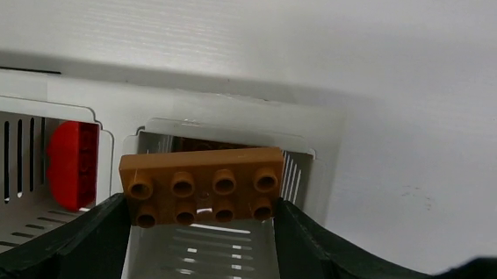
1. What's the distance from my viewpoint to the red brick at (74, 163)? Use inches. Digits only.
8.7
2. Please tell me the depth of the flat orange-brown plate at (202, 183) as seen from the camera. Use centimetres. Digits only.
13.2
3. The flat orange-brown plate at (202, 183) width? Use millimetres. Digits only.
29
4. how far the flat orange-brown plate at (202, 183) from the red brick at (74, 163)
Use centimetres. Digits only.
12.5
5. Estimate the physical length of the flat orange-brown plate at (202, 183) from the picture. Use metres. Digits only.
0.060
